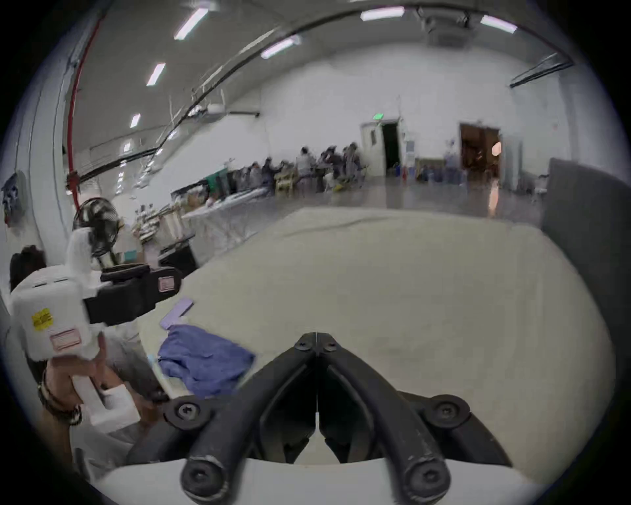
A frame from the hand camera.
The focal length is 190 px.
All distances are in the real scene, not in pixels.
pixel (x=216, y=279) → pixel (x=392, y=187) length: 512.8 cm
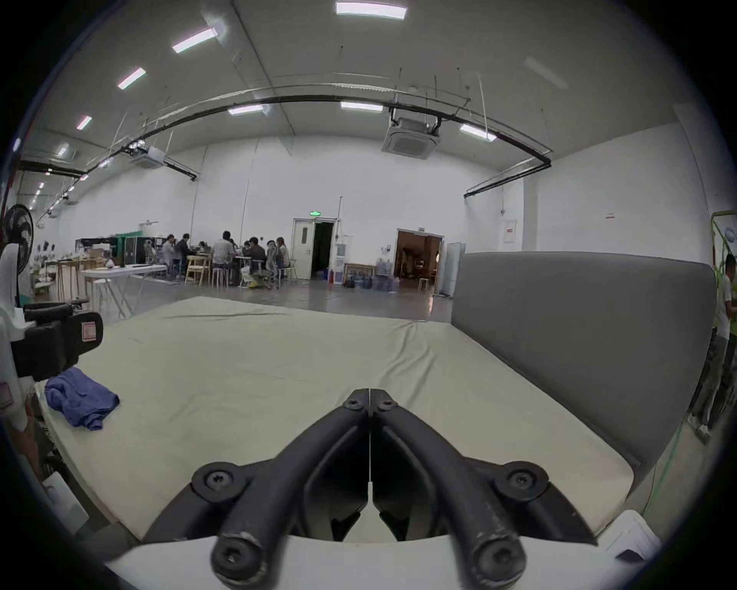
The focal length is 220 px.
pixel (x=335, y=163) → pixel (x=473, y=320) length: 728.2 cm
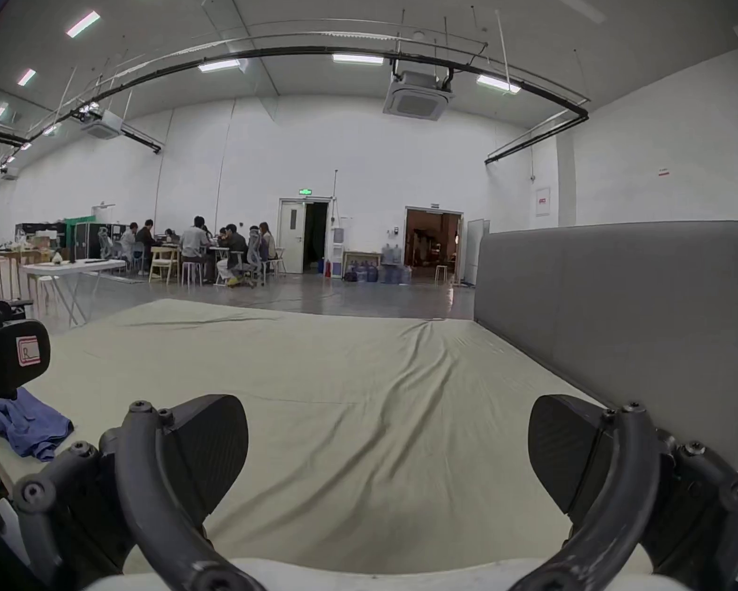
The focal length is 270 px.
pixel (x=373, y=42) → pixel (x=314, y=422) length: 626.9 cm
